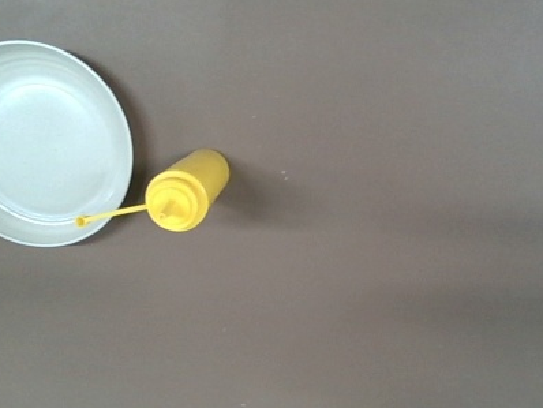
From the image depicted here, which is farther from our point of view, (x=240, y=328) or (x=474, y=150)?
(x=240, y=328)

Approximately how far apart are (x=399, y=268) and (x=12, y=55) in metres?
0.43

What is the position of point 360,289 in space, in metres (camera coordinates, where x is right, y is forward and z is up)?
(0.095, 0.554, -0.091)

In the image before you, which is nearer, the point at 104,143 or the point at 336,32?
the point at 336,32

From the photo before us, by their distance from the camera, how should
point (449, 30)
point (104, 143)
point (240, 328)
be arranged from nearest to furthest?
point (449, 30) → point (104, 143) → point (240, 328)

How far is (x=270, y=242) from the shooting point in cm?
54.9

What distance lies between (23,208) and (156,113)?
172 mm

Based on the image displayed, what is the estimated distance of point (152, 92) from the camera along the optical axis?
1.722 feet

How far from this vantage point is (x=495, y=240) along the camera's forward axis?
53.3cm

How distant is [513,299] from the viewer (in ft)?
1.79

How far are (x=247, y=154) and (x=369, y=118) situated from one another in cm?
12.4

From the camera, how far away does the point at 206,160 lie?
0.47 m

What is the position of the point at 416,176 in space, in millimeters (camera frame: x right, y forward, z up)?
(145, 523, 27)

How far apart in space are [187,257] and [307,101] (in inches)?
7.99

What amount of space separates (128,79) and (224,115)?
0.10m

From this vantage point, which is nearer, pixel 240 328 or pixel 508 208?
pixel 508 208

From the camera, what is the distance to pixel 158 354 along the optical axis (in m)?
0.59

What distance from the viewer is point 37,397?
2.007ft

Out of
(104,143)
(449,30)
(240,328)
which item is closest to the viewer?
(449,30)

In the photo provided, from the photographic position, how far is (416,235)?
536 mm

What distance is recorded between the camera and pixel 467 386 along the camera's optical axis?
1.873 feet

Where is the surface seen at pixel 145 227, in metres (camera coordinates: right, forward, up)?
(-0.131, 0.556, -0.025)

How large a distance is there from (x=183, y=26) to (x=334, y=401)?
42.8 centimetres
